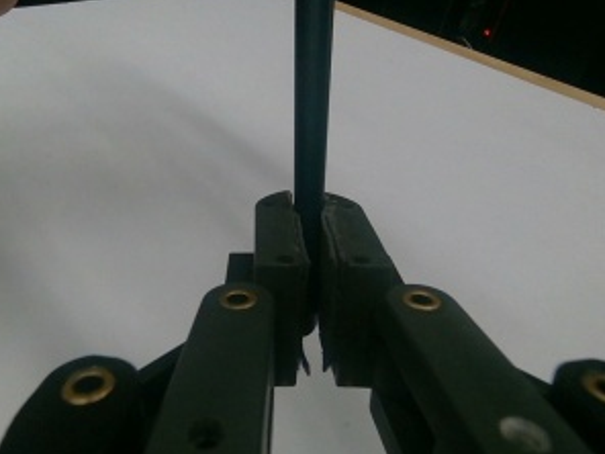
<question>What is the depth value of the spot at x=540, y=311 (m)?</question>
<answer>Around 0.183 meters.</answer>
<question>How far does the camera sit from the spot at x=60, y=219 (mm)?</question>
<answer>Close to 181 millimeters.</answer>
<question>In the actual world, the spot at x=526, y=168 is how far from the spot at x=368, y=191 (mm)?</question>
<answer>Roughly 107 millimeters.</answer>
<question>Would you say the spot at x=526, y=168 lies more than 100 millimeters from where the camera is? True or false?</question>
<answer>True</answer>
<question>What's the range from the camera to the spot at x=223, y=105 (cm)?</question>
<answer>Roughly 27.7 centimeters from the viewpoint.</answer>
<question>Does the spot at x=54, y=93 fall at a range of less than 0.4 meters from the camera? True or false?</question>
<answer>True</answer>
